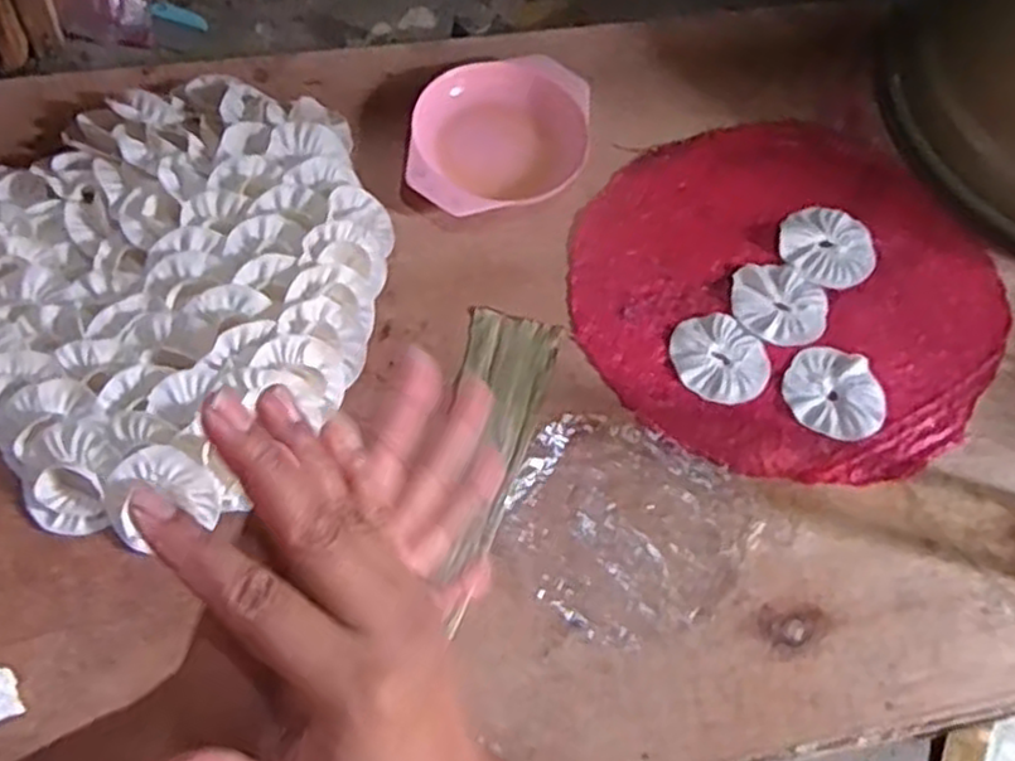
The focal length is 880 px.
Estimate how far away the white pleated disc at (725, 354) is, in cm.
68.9
